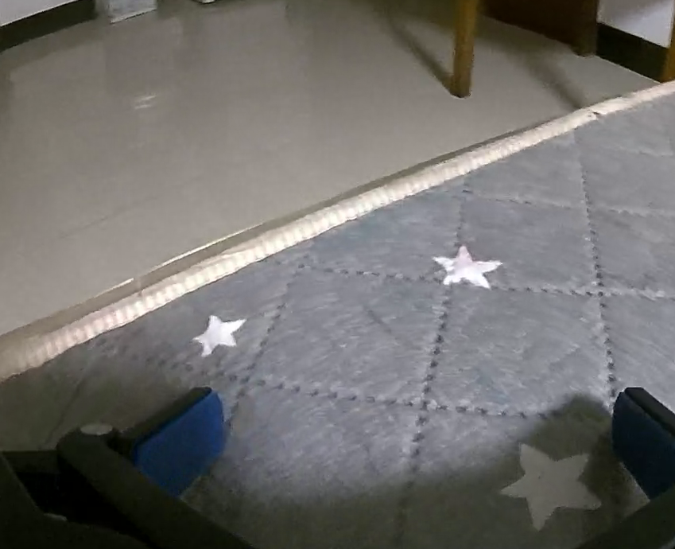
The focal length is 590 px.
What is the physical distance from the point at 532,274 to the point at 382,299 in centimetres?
5.3

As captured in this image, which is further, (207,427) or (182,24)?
(182,24)

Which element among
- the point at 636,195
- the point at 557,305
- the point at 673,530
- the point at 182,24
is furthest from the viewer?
the point at 182,24

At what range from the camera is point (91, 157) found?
171.8 cm

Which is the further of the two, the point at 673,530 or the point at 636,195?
the point at 636,195

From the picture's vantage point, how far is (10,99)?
7.259 feet

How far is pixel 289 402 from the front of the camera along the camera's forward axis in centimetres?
16.3

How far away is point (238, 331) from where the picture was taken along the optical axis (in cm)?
18.6

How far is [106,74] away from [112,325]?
2.449 m

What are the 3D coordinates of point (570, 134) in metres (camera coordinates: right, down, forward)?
(0.114, -0.069, 0.271)

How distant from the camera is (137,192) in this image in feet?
5.070

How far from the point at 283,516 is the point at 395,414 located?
1.65 inches

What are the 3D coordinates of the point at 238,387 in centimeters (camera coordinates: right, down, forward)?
(-2.9, 3.2, 16.9)

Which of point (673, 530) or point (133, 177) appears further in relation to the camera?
point (133, 177)

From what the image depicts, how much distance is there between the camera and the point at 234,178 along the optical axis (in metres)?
1.560

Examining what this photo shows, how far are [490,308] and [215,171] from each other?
1489 mm

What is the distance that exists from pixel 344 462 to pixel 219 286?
83 mm

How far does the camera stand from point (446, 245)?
0.212 metres

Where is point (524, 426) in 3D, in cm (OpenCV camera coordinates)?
(4.9, 4.1, 14.9)

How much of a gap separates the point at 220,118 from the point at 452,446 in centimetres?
184.0

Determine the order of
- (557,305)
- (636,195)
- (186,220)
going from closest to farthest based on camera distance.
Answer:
(557,305) → (636,195) → (186,220)

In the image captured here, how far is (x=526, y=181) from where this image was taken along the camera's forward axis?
0.240 m

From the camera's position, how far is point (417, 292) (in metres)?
0.193
